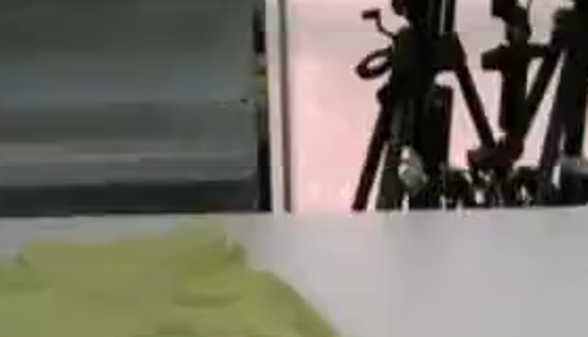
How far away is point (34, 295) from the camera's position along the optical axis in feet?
1.32

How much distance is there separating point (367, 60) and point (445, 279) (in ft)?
2.98

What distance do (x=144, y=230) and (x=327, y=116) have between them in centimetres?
91.3

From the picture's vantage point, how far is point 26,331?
1.180 feet

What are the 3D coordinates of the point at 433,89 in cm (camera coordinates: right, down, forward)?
(19.9, -11.0, 102.9)

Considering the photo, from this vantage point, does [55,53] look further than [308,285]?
Yes

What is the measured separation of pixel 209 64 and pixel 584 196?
71.2 cm

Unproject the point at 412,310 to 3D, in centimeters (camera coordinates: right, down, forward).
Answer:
(6.9, 8.4, 40.5)

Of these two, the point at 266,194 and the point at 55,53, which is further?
the point at 55,53

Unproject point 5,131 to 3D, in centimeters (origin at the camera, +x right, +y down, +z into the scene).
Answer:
(-50.7, -6.3, 123.2)

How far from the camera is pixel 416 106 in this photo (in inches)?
42.43

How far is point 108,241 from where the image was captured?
521mm

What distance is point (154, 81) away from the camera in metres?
1.36

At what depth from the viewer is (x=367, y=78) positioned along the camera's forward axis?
1291 mm

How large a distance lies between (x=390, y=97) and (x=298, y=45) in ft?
0.92

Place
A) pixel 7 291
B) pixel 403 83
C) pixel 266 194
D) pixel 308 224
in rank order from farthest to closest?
pixel 403 83 → pixel 266 194 → pixel 308 224 → pixel 7 291

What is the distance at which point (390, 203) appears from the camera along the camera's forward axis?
1108 millimetres

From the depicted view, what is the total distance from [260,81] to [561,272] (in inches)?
20.54

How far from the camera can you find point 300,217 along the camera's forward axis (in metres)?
0.57

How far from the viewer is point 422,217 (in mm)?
559

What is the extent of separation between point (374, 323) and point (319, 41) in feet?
3.38

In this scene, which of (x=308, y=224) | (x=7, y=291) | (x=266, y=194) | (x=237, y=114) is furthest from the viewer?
(x=237, y=114)
